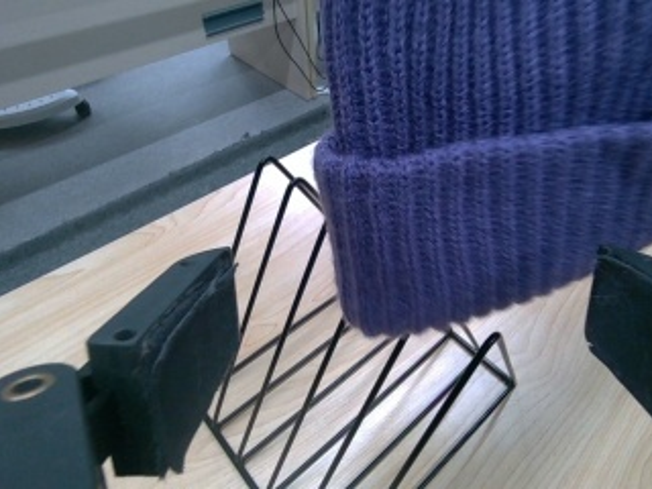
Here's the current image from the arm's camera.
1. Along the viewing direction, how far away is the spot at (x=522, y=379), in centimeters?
about 33.7cm
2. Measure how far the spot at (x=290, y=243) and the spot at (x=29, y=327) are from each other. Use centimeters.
about 23.1cm
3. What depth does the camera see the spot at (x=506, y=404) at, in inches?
about 12.8in
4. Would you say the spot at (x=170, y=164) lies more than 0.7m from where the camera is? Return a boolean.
true
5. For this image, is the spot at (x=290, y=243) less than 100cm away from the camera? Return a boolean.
true
